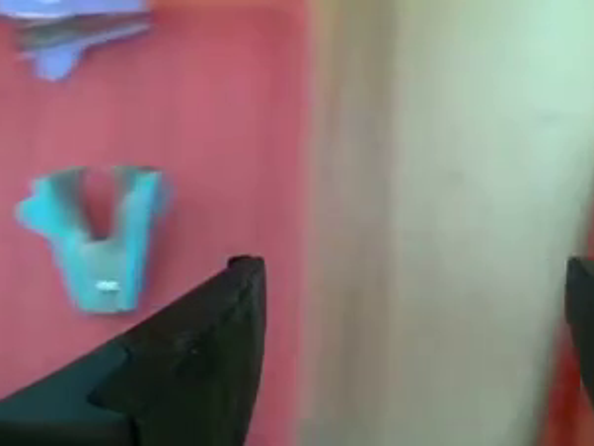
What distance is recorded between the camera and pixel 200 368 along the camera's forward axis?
3.04 inches

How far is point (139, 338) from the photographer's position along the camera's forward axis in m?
0.078

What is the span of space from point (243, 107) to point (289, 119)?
0.062ft

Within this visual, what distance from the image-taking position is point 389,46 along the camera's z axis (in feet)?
0.821

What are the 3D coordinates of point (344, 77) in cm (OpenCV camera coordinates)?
(1.9, -5.8, 25.2)

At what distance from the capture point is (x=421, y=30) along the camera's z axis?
24.9 cm

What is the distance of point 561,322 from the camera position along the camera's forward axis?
230 millimetres

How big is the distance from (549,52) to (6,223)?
0.225 metres

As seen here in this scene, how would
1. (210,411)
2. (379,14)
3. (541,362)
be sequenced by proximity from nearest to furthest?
(210,411) < (541,362) < (379,14)

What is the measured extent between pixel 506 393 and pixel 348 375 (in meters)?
0.058

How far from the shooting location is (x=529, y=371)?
23.0cm

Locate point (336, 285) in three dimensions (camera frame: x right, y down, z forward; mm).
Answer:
(16, 23, 244)

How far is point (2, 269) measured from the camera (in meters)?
0.263

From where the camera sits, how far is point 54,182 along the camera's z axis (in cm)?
24.0

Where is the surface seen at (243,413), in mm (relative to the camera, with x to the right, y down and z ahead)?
(-7, 28, 96)

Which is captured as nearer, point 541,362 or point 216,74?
point 541,362

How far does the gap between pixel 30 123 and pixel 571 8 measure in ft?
0.732

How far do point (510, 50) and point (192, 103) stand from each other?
129mm

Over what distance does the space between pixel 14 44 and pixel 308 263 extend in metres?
0.152

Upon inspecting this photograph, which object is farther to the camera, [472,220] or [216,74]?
[216,74]

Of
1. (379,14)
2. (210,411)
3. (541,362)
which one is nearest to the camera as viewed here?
(210,411)

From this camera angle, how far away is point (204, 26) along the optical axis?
262 millimetres

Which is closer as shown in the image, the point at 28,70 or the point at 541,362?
the point at 541,362
